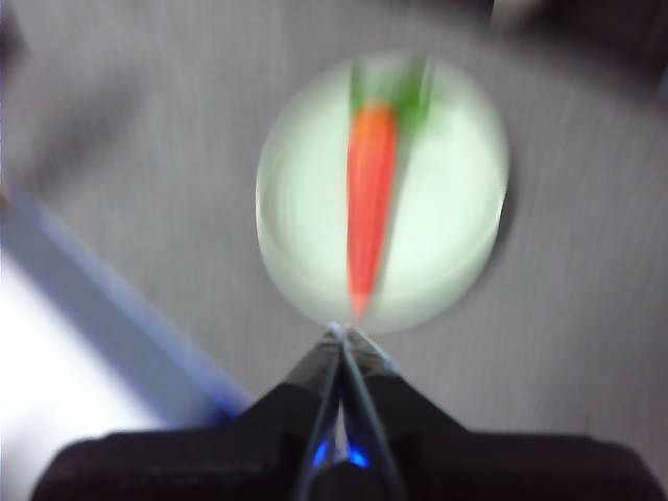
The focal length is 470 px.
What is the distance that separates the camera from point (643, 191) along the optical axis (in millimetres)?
358

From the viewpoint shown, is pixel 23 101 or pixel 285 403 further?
pixel 23 101

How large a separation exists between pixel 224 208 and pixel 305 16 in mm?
230

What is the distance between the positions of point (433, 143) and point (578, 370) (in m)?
0.21

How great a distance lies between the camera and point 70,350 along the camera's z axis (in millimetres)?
409

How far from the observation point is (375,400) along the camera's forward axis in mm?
90

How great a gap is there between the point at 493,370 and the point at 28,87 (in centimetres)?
58.7

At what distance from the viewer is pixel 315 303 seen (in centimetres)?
37.9

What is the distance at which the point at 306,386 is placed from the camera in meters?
0.10

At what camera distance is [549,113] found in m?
0.40

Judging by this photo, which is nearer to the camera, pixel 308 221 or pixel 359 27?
pixel 308 221

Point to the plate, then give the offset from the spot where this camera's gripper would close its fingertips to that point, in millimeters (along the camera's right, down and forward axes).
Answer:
[449,209], offset (87, -59, 250)

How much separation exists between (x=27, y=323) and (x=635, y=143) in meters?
0.54

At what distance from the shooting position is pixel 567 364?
32.4 cm

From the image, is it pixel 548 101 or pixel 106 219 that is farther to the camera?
pixel 106 219

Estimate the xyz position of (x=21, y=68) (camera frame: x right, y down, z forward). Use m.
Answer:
(-0.384, -0.217, 0.563)

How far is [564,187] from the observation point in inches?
14.69

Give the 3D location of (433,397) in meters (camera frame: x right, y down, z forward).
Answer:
(0.065, 0.105, 0.335)
